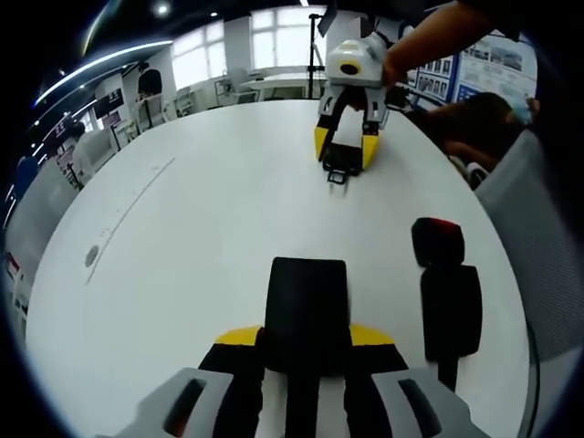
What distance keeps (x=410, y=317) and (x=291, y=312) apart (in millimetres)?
97

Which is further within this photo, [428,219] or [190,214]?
[190,214]

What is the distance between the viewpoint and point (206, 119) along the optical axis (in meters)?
0.480

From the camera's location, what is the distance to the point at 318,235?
7.03 inches

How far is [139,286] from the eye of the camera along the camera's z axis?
141 mm

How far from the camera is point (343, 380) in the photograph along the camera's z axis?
0.100 m

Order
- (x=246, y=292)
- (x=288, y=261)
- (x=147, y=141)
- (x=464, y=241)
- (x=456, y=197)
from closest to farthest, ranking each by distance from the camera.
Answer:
(x=288, y=261)
(x=246, y=292)
(x=464, y=241)
(x=456, y=197)
(x=147, y=141)

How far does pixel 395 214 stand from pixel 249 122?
0.399 metres

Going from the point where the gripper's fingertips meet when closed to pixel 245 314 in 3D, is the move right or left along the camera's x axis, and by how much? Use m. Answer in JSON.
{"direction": "left", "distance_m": 0.046}

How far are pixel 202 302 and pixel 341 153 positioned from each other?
0.746 ft

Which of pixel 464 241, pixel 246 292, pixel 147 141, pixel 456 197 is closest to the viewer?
pixel 246 292

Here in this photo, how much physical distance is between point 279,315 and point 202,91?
4.866 metres

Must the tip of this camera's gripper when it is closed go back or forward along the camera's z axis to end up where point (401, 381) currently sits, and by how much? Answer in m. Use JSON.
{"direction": "back", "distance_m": 0.069}

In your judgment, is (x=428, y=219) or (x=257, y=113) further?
(x=257, y=113)

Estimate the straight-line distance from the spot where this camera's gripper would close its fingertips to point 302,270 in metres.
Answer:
0.036

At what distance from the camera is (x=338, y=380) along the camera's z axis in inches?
3.95

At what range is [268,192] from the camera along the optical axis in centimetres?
22.1

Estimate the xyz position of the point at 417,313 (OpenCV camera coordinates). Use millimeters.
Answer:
(94, 65, 126)

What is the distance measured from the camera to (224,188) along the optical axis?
231 millimetres

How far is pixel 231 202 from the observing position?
21.3 cm

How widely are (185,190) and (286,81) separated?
1784mm

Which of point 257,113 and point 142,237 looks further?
point 257,113

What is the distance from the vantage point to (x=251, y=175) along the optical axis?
0.807ft

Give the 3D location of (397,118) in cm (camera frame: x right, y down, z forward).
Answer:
(28.7, -34.4, 44.9)

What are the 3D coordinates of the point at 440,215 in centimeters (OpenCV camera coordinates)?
(17.2, -2.2, 19.4)

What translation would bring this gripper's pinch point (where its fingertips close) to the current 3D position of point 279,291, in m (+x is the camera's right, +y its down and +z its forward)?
(-0.016, -0.024, -0.006)

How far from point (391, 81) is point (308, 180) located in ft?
0.684
